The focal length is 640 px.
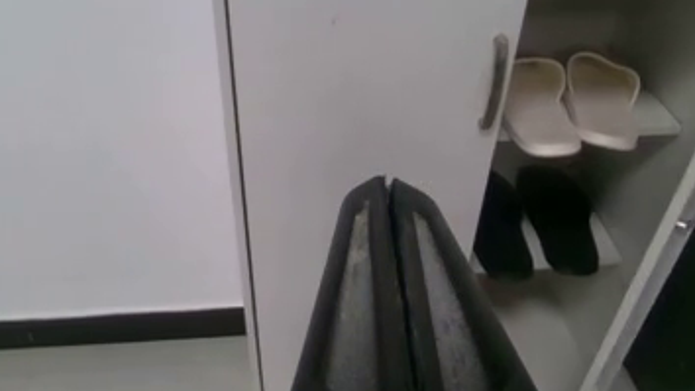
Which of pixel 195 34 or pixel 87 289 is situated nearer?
pixel 195 34

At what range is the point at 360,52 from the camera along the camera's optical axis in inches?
21.18

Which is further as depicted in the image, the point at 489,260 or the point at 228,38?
the point at 489,260

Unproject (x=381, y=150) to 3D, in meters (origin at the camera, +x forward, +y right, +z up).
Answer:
(0.606, 0.032, 0.042)

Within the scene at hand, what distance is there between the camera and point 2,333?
1066mm

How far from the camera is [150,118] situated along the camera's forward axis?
34.03 inches

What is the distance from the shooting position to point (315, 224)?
2.136 ft

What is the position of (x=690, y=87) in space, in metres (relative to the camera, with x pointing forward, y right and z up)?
(0.720, 0.376, 0.118)

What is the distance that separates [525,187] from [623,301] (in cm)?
22.1

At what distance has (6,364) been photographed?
42.55 inches

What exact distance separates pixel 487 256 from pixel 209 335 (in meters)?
0.548

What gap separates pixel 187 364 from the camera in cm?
110.3

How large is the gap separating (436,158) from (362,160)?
0.073 m

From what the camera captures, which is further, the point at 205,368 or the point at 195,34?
the point at 205,368

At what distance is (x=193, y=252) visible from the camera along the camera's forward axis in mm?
1023

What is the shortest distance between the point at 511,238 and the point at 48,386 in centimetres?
79.2

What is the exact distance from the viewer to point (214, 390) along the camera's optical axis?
1070 mm
